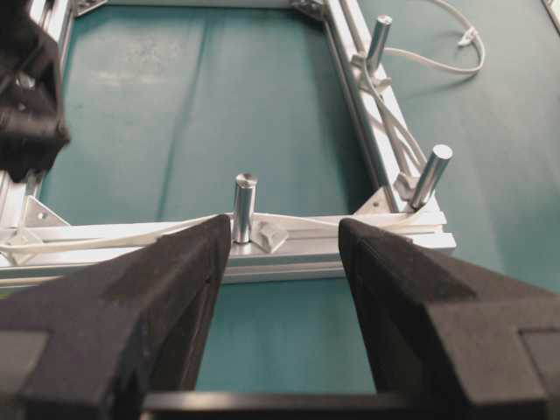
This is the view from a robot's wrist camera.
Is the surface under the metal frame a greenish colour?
Yes, the surface under the frame is a dull blue-green.
Any idea how far the pin at column 244, row 208 is from the point at column 175, row 47 (cm)?
26.1 centimeters.
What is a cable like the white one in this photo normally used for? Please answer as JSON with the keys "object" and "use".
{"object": "white cable", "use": "carrying electrical power or signals"}
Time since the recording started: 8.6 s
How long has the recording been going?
8.6 seconds
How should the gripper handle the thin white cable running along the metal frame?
Guide it gently without pulling hard or bending it sharply, so it doesn't get damaged.
distance camera the point at column 157, row 131
I need it in cm.
44.5 centimeters.
